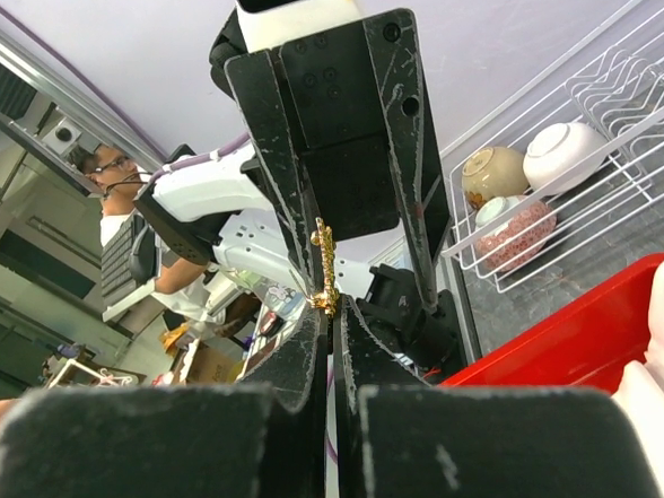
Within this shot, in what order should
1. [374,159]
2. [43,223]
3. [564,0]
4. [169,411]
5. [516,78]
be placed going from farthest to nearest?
[43,223] > [516,78] > [564,0] > [374,159] > [169,411]

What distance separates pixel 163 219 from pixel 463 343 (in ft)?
1.303

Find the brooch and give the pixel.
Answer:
(328, 265)

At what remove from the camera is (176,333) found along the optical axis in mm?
4328

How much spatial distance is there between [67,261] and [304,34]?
16.491 ft

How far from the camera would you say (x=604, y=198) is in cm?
53.4

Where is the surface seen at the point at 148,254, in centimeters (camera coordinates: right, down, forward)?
(-32.0, 1.0, 77.6)

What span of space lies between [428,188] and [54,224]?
5.099 m

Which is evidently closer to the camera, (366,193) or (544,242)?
(366,193)

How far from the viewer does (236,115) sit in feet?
2.427

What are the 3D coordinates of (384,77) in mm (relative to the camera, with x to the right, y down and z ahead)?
(22, -73, 186)

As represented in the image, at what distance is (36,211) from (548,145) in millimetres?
5014

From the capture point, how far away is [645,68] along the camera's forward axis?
61.5 cm

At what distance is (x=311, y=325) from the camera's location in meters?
0.111

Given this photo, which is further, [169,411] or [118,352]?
[118,352]

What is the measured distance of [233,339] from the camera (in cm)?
194.8

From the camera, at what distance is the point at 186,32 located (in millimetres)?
667

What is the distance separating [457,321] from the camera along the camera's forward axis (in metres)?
0.600
